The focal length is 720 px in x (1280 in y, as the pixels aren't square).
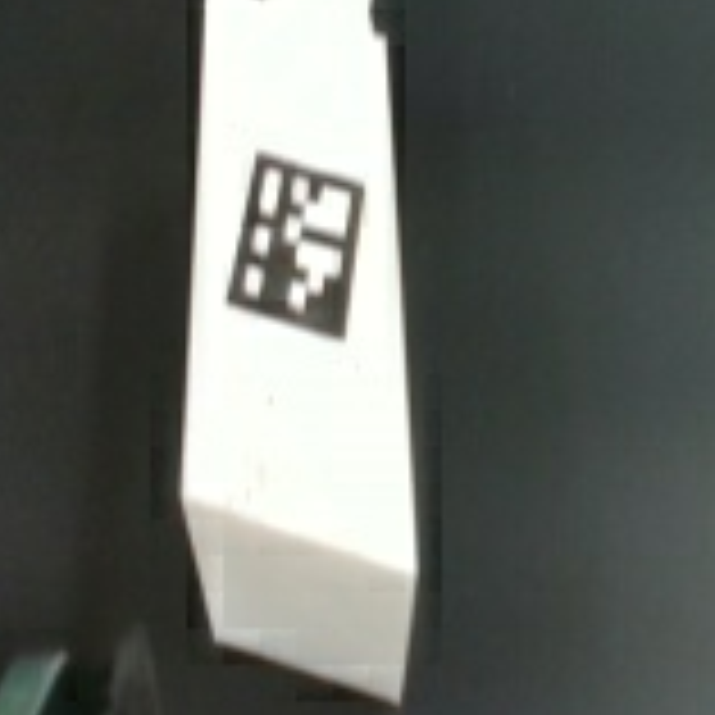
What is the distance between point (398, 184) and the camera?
0.17 m

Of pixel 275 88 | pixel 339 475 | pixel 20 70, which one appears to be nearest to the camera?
pixel 339 475

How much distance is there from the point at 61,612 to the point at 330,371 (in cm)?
6.0

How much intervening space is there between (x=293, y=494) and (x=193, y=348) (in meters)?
0.02

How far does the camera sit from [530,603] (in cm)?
14.0

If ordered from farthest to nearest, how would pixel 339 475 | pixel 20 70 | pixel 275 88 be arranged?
1. pixel 20 70
2. pixel 275 88
3. pixel 339 475

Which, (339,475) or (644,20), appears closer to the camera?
(339,475)

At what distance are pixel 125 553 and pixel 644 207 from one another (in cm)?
12.5

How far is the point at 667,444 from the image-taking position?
151 mm

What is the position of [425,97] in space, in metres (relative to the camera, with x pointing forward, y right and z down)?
(0.180, 0.017, -0.037)

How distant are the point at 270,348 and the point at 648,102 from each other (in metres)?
0.12

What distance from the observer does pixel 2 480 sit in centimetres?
14.5

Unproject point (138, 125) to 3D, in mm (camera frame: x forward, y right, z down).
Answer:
(174, -51, -31)

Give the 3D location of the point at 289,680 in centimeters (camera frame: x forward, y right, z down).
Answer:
(13.4, -1.2, 3.3)

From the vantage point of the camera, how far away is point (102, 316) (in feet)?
0.52

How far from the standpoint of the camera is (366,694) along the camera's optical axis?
134 millimetres

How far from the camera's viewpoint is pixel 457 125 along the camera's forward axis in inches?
6.99

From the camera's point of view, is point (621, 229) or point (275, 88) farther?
point (621, 229)

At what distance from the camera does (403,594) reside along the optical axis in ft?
0.35

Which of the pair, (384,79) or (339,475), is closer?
(339,475)

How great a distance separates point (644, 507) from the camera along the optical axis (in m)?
0.15

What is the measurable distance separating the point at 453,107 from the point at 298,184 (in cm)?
6.6
